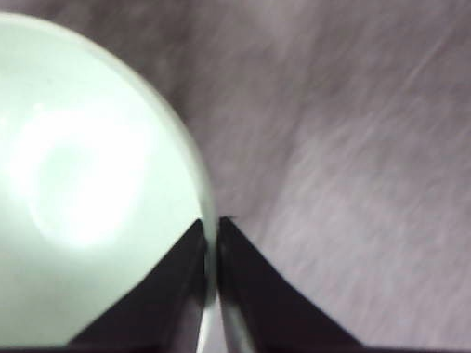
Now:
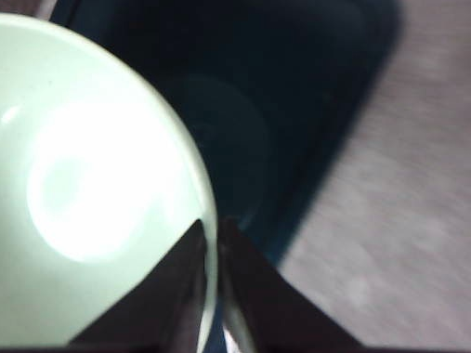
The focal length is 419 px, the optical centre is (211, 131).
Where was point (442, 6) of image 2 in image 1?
out of view
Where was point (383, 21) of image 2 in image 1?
out of view
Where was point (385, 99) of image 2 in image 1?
out of view
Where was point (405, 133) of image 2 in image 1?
out of view
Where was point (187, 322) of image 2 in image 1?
on the gripper
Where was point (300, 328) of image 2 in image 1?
on the gripper
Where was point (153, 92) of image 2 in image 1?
moved
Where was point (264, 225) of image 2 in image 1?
out of view
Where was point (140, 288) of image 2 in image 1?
on the gripper
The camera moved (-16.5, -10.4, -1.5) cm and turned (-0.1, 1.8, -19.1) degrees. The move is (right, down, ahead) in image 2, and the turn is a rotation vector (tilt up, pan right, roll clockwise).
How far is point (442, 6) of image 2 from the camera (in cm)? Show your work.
In image 1: out of view, so can't triangulate
Depth ≈ 18.4 cm
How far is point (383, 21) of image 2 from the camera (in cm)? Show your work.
In image 1: out of view, so can't triangulate
Depth ≈ 18.2 cm
